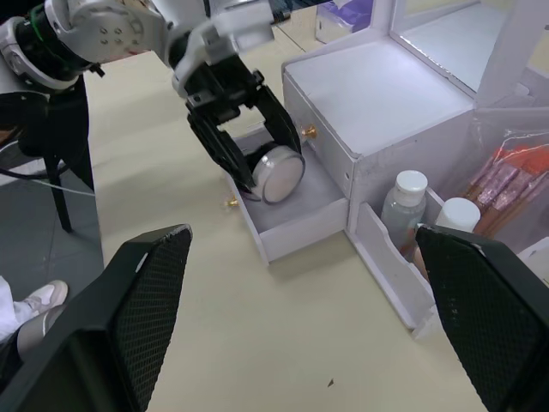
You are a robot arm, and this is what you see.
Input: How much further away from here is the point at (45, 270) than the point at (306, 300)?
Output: Approximately 85.0 cm
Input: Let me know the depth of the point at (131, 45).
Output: Approximately 28.6 cm
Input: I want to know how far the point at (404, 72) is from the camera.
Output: Approximately 32.6 cm
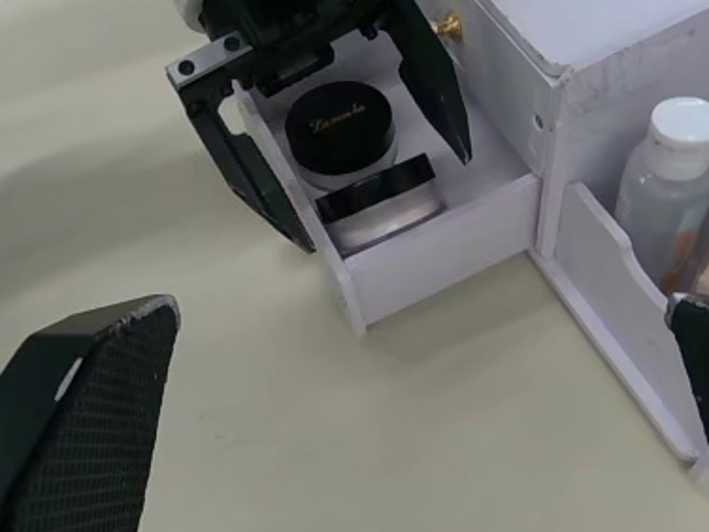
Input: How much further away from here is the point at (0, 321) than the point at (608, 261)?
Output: Approximately 7.3 cm
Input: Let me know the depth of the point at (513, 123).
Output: Approximately 29.9 cm
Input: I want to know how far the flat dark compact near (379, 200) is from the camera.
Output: Approximately 31.4 cm
